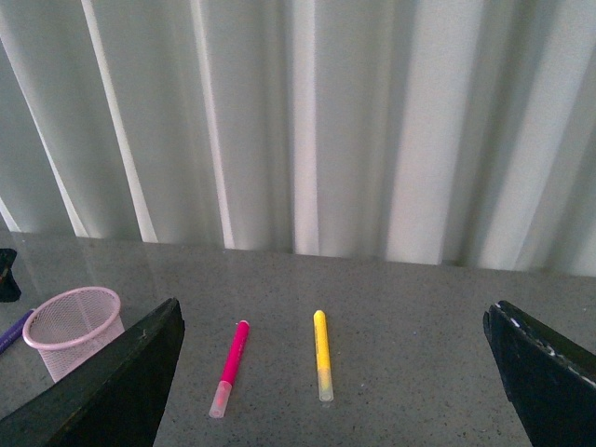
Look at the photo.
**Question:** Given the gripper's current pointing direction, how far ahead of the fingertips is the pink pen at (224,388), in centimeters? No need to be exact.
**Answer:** 19 cm

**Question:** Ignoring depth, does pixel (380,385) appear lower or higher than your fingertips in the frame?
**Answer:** lower

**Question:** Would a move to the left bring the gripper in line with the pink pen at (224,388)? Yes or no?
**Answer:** yes

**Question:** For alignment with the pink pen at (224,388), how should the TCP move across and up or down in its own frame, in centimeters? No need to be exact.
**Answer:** 9 cm left and 29 cm down

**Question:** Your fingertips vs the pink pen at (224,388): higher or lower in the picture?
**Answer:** higher

